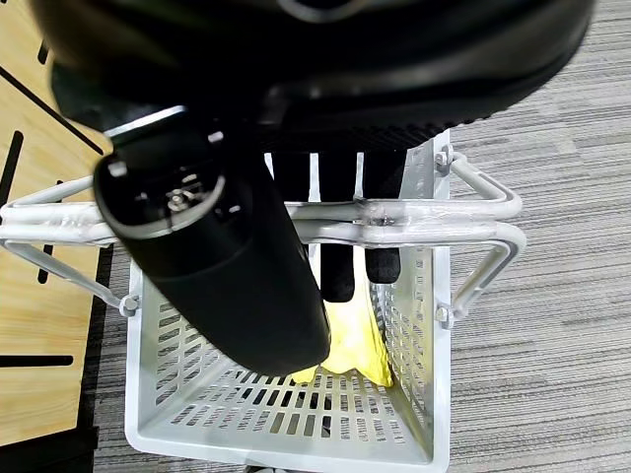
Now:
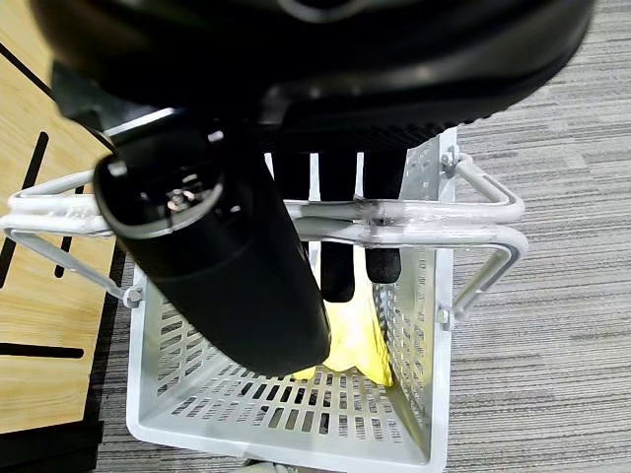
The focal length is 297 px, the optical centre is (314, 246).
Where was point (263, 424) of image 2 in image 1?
[264, 429]
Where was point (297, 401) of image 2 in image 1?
[297, 405]
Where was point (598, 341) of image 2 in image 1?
[590, 325]
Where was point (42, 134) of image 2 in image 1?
[17, 133]
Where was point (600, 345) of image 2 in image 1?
[592, 329]
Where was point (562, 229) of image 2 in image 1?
[553, 215]
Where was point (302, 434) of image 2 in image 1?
[304, 438]
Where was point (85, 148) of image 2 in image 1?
[66, 147]
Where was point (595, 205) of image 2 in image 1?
[585, 190]
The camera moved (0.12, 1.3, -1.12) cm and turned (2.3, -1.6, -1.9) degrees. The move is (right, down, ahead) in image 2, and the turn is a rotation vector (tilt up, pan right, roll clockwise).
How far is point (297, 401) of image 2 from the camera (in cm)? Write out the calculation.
Match in image 1: (297, 405)
Lens distortion: small
Without the rotation = (297, 405) rotated by (-2.3, 1.6, 1.9) degrees = (299, 420)
Disparity in y = 420 − 401 = 19 px
Pixels from centre = 420 − 246 = 174 px
Depth = (focal length × move down − pixels from centre × move ahead) / disparity = (297 × 1.3 − 174 × (-1.12)) / 19 = (386.1 − (-194.88)) / 19 = 580.98 / 19 = 30.6 cm
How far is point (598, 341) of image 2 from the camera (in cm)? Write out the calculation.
Match in image 1: (590, 325)
Lens distortion: small
Without the rotation = (590, 325) rotated by (-2.3, 1.6, 1.9) degrees = (606, 350)
Disparity in y = 350 − 341 = 9 px, too small to triangulate
Depth by eye ≈ 54.2 cm
